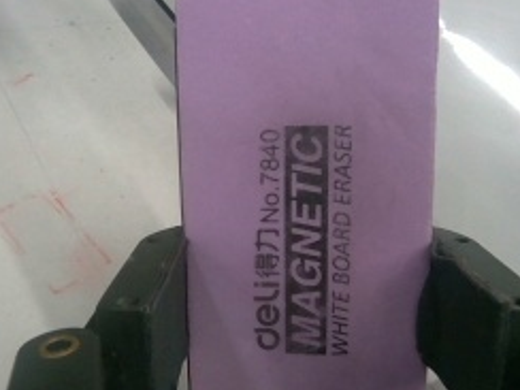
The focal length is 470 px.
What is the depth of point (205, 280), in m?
0.09
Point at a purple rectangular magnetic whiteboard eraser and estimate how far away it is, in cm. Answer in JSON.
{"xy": [307, 54], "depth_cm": 7.9}
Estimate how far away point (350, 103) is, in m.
0.08
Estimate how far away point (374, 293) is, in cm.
8.7
